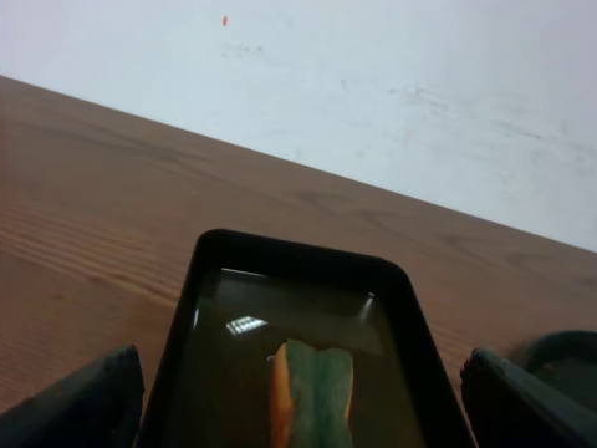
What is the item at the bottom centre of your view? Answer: It is a small orange and green object that looks like a packet or a sponge.
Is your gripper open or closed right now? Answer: It is open.
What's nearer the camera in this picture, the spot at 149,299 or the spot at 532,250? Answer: spot at 149,299
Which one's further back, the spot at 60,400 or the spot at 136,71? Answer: spot at 136,71
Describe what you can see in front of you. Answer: A black tray sits on a brown wooden surface, with a small orange and green item inside it. Behind the surface is a plain white area with a few marks, and another dark object is partly visible at the right. Two dark gripper fingers show at the lower left and lower right edges.
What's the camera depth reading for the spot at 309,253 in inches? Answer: 14
